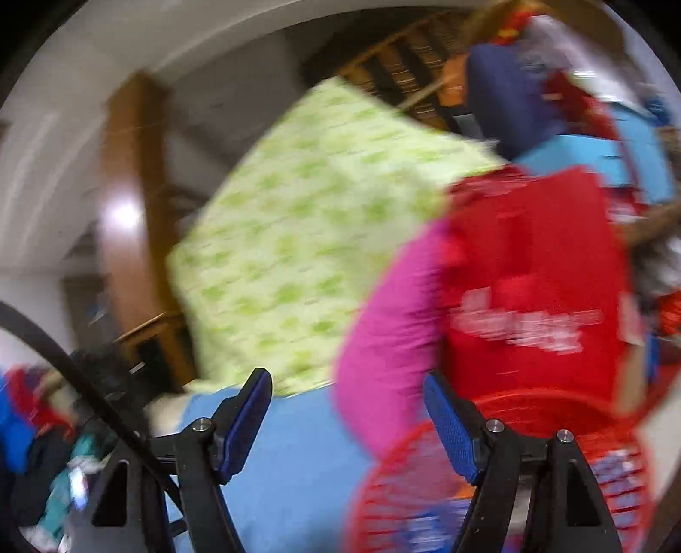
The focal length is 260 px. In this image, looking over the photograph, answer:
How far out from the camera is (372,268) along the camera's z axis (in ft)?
2.879

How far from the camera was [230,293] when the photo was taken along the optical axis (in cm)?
114.7

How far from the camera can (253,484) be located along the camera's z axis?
1.143 ft

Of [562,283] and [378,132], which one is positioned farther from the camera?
[378,132]

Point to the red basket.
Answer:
[426,466]

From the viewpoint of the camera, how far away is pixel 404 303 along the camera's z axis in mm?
376

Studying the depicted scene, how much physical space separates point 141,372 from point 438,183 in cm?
138.8

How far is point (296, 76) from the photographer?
2351 mm

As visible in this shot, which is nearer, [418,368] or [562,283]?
[562,283]

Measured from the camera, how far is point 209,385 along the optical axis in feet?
2.842

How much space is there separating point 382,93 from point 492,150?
1.000 metres

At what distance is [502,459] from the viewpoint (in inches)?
2.05

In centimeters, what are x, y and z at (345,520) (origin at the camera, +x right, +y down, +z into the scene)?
(0.4, 31.2, 23.1)

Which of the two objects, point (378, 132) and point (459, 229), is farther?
point (378, 132)

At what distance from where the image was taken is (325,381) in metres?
0.858

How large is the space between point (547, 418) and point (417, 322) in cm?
23.2

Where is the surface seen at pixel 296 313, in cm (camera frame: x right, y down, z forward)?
(-18.5, 15.4, 110.1)

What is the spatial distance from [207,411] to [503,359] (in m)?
0.820
